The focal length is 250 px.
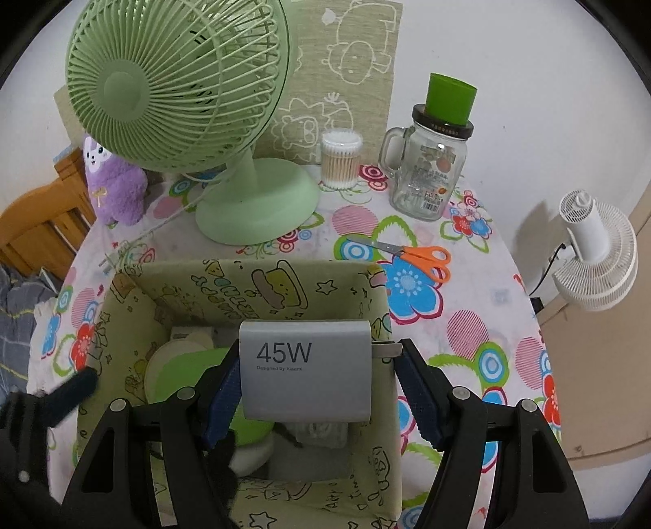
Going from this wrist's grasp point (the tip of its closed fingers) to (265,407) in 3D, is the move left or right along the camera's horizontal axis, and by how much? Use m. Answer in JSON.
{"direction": "left", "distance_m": 0.024}

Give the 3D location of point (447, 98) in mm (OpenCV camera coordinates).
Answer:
(122, -178, 177)

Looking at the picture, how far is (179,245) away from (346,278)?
24.2cm

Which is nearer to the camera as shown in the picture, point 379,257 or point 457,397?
point 457,397

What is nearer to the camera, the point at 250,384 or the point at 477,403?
the point at 477,403

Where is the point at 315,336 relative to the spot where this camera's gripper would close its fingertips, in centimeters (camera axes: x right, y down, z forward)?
(-0.4, -1.4, -3.1)

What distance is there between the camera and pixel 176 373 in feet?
0.496

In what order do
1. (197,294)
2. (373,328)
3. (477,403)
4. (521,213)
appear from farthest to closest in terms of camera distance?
1. (521,213)
2. (197,294)
3. (373,328)
4. (477,403)

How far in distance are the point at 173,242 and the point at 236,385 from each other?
0.272 m

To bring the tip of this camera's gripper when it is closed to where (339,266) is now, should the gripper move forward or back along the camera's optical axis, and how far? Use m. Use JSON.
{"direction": "forward", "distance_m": 0.019}

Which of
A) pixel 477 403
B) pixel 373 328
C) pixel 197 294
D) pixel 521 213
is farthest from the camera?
pixel 521 213

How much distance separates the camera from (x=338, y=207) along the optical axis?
1.042 feet

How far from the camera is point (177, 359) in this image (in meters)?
0.160

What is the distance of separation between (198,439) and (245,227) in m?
0.253

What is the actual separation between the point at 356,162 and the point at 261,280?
23.7 centimetres

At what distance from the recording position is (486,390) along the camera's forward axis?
0.618 ft

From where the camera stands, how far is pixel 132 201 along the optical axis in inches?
11.33

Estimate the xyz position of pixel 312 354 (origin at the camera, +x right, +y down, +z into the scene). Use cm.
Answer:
(-0.4, 3.0, 9.6)

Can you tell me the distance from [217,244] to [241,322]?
0.134 meters

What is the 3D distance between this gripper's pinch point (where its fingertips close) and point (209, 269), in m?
0.087

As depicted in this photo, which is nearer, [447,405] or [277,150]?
[447,405]

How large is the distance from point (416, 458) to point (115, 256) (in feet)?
1.446

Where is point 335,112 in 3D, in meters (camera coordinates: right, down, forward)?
(0.017, -0.246, 0.312)

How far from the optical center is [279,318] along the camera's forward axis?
18.8 cm

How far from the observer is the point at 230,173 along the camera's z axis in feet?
0.889

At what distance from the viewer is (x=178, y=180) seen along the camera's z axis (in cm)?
36.8

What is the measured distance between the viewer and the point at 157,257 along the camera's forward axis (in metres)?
0.273
